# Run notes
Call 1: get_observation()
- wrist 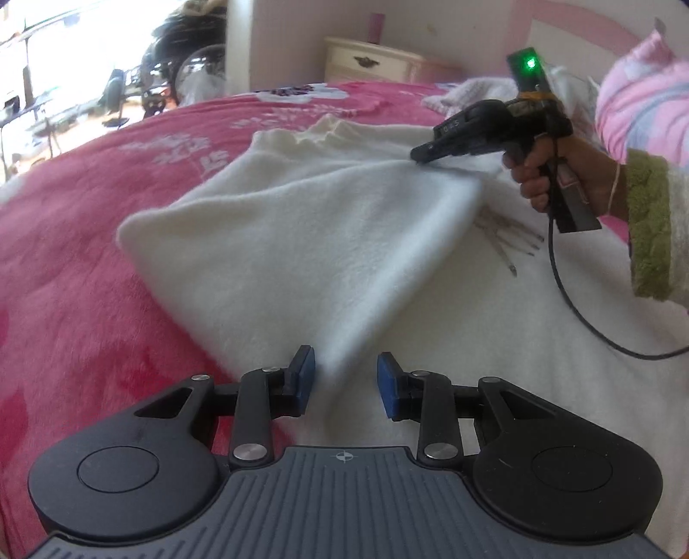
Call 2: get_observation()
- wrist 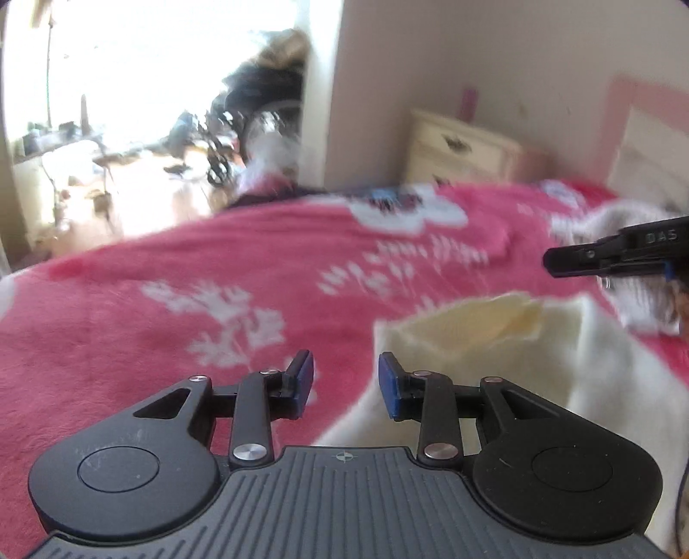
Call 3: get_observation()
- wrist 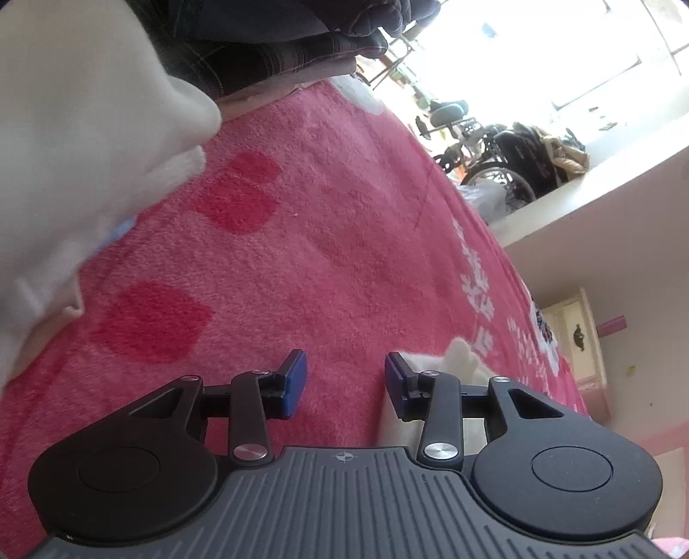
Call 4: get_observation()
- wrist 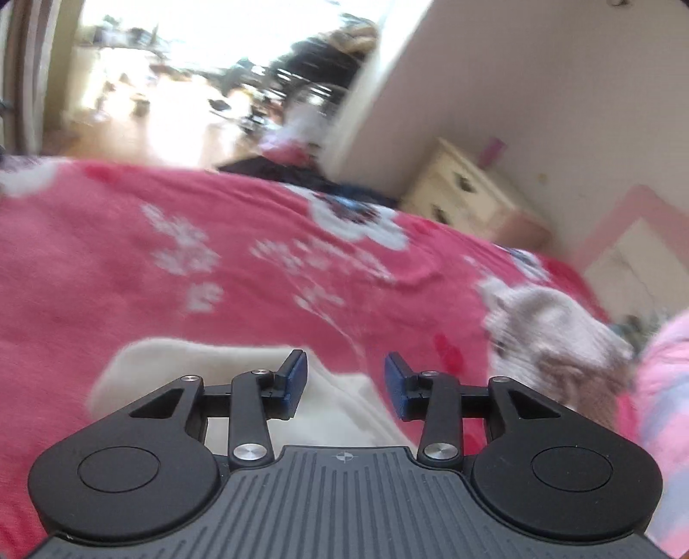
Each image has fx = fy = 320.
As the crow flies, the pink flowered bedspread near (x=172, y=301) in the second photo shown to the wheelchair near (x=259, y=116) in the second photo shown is 1.597 meters.
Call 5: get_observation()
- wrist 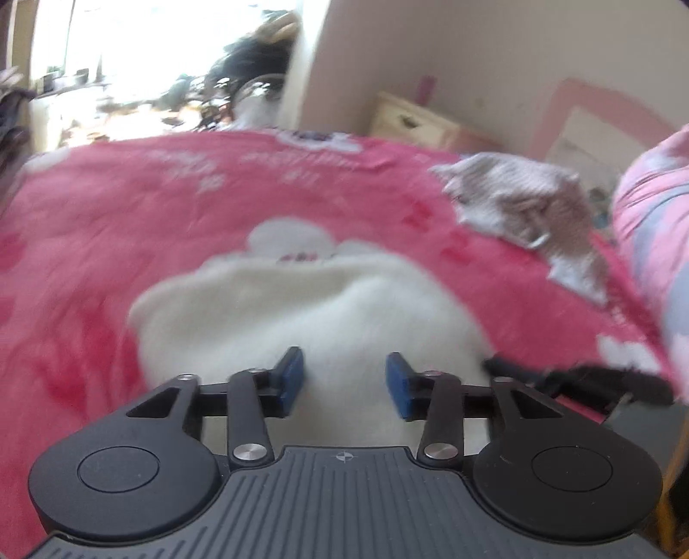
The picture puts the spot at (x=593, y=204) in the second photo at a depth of 0.724 meters.
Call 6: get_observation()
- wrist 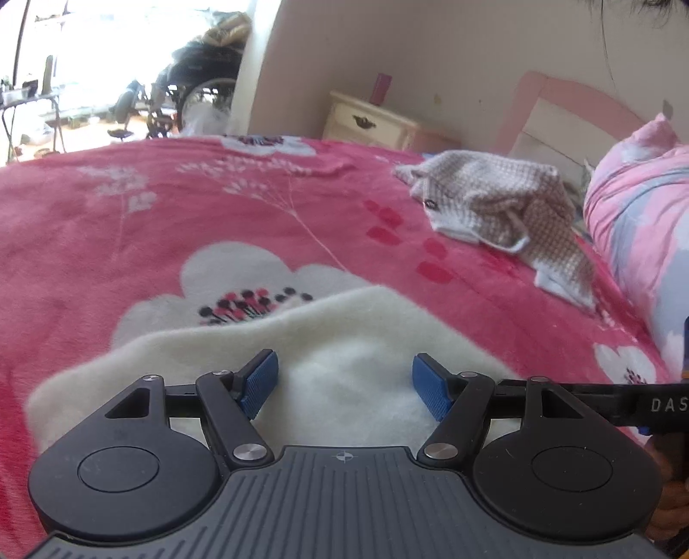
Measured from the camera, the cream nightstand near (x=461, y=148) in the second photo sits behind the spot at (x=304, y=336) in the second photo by 0.913 meters.
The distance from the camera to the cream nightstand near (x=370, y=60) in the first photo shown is 1.179 meters.
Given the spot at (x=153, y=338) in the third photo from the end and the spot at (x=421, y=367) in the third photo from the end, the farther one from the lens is the spot at (x=421, y=367) in the third photo from the end.
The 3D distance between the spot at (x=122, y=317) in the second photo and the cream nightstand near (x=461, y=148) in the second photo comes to 1.264 meters.
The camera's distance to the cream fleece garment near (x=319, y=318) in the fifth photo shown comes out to 0.193 meters.
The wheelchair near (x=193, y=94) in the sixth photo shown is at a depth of 1.476 meters.
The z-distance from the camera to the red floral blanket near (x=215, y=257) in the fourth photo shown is 0.353 meters.
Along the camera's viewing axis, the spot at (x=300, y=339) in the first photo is 0.165 meters out.
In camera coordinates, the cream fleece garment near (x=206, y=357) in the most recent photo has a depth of 0.133 meters.
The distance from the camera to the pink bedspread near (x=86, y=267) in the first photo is 0.200 meters.
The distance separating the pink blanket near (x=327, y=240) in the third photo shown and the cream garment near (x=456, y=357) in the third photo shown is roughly 0.149 meters.
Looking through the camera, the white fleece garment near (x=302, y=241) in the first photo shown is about 0.218 meters away.
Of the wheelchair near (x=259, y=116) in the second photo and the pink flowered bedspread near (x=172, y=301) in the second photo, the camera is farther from the wheelchair.
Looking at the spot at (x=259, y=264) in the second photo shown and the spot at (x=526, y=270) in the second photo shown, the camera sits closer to the spot at (x=259, y=264) in the second photo shown.
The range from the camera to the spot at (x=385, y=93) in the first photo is 0.639 meters.
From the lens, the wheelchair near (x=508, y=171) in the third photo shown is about 1.619 meters away.
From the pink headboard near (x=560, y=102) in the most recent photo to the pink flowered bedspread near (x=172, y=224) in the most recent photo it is 1.435 meters.
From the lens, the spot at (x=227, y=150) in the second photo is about 1.702 meters away.
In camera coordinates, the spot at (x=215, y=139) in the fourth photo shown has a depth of 1.671 meters.
